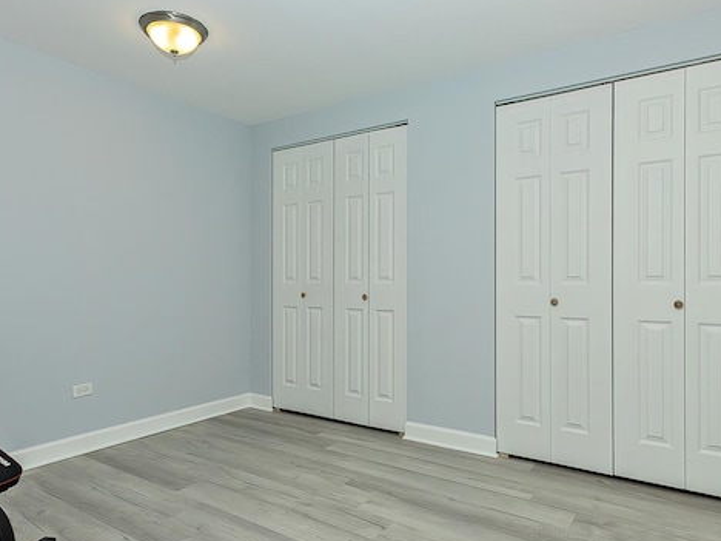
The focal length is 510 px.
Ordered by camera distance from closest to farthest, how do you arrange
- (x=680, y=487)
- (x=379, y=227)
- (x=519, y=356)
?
(x=680, y=487)
(x=519, y=356)
(x=379, y=227)

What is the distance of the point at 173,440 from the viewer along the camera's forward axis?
3797 millimetres

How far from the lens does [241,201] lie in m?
4.79

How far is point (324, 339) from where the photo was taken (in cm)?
437

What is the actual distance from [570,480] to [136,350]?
3.16 m

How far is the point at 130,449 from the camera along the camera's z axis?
3.59 meters

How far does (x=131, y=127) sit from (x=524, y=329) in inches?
126

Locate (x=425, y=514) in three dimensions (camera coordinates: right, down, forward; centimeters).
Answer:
(34, 125, 259)

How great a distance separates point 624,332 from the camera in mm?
3042

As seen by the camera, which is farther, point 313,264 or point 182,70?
point 313,264

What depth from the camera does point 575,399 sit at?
3.19m

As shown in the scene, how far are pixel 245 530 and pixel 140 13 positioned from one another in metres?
2.76

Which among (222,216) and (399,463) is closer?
(399,463)

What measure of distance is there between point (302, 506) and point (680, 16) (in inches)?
133

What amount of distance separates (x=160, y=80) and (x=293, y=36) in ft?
4.16

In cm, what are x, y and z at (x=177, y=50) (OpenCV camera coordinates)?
(-105, -126, 298)

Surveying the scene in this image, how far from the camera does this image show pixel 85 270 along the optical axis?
3.56m

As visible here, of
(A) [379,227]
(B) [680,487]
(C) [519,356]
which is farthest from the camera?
(A) [379,227]

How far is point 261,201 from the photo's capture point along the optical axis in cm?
482

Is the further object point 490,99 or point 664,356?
point 490,99

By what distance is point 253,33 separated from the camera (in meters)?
3.09

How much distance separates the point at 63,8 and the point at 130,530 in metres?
2.73

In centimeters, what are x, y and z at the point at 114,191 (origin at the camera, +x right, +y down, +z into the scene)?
(-180, -57, 375)
